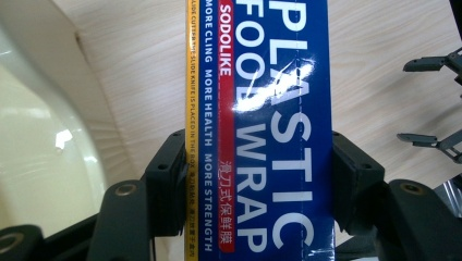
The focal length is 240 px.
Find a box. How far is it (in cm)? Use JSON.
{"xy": [258, 126], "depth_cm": 8.6}
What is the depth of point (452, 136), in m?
0.287
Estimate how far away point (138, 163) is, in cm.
30.3
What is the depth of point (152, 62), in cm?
30.2
